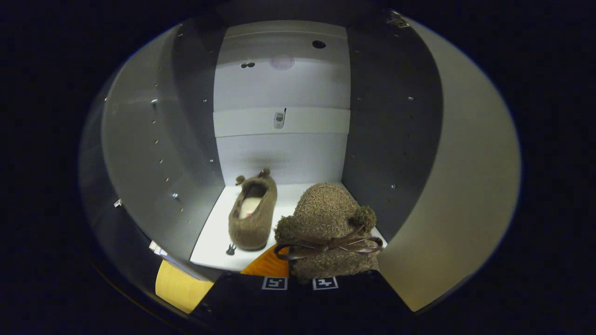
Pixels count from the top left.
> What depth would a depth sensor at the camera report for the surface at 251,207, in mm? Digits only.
264
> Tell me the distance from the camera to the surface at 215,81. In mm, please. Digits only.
259
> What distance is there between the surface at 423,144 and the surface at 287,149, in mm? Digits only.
299
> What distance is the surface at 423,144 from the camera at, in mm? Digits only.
140
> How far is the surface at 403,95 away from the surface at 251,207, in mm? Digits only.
332
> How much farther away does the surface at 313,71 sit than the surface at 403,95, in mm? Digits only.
129
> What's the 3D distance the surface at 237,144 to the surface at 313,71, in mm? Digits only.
278
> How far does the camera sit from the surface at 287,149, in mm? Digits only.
372
